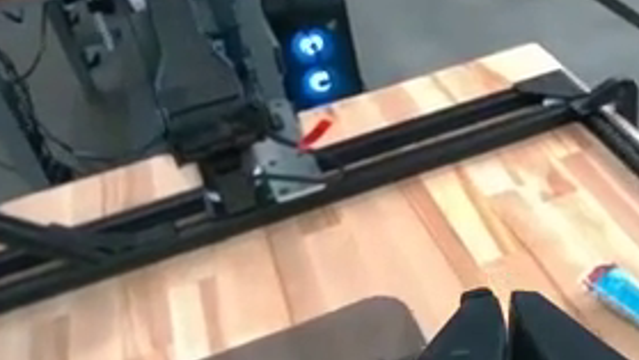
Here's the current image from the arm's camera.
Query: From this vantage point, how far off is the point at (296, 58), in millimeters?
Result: 2104 mm
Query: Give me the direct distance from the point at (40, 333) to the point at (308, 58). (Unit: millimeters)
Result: 1500 mm
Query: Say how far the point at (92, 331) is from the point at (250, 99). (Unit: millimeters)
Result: 244 mm
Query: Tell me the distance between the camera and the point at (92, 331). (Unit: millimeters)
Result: 688 mm
